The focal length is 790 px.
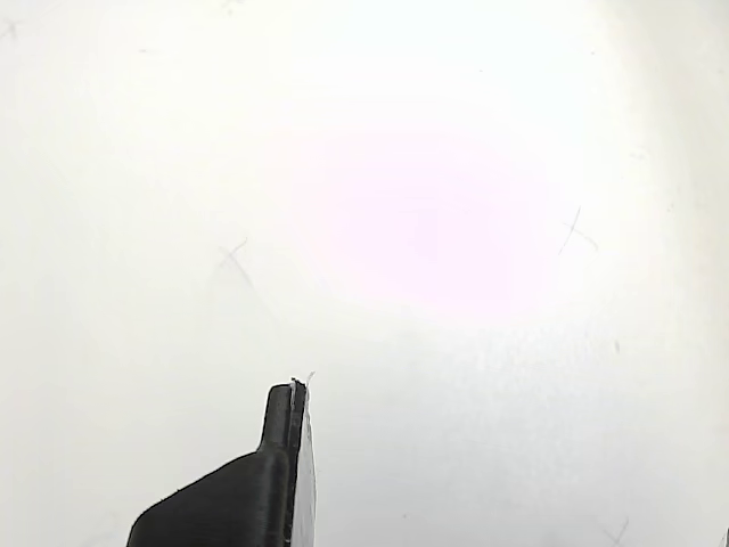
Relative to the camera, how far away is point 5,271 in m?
0.229

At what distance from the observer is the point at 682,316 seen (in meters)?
0.225

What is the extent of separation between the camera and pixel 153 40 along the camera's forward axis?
0.867 ft

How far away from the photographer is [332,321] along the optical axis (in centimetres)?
22.4

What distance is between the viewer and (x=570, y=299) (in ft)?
0.745

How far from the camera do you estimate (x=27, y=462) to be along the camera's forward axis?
0.677 ft

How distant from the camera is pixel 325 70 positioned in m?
0.258

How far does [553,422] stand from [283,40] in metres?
0.157

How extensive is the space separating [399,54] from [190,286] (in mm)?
106

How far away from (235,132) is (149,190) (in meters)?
0.034

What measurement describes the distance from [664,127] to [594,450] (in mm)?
115

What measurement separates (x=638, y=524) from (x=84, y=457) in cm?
16.0

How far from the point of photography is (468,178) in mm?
242

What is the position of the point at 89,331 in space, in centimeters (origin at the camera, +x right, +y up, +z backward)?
(-9.0, -1.7, -22.2)

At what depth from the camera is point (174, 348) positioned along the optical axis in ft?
0.724

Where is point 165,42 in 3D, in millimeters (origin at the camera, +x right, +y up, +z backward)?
(-80, 85, -264)

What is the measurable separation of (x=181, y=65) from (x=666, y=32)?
0.592 feet

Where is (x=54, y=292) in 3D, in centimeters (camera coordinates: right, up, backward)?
(-10.4, -0.5, -22.7)
